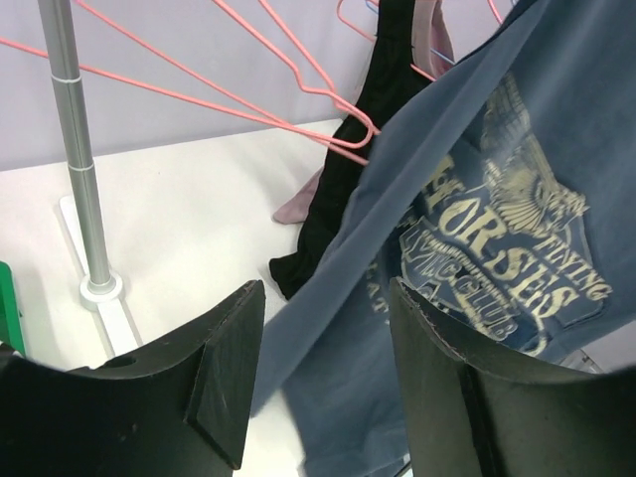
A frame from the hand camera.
In this picture, the post is left of the gripper or right?
Answer: Left.
Compute the depth of the post in camera coordinates.
Answer: Roughly 38 cm.
